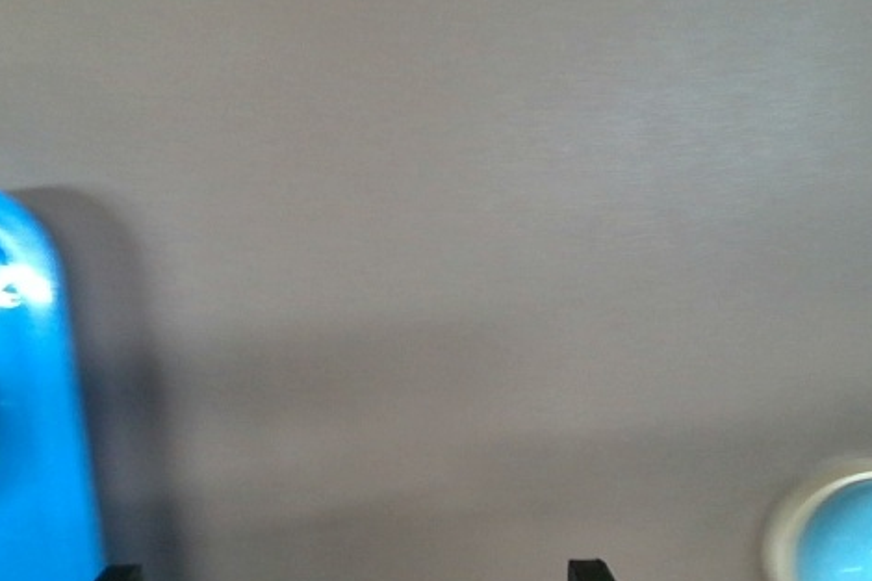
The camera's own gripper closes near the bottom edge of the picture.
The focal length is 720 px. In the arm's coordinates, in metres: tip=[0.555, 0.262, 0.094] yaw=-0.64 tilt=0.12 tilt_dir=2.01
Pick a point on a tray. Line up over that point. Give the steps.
Tray: at (10, 422)
Going straight down, the gripper lands at: (399, 460)
Gap right in the picture ≈ -0.149 m
Gap up in the picture ≈ 0.014 m
Picture right, in the arm's axes = (cos(yaw), sin(yaw)) = (cos(-0.64), sin(-0.64)) = (0.802, -0.597)
Picture up, in the arm's axes = (-sin(yaw), cos(yaw)) = (0.597, 0.802)
Move = gap right · picture right + gap up · picture up = -0.149 · (0.802, -0.597) + 0.014 · (0.597, 0.802) = (-0.111, 0.100) m
Goal = tip + move = (0.555, 0.262) + (-0.111, 0.100) = (0.444, 0.362) m
Distance to move = √((-0.111)² + 0.100²) = 0.149 m
Lined up before moving (within 0.02 m)? 0.149 ≥ 0.02, so no
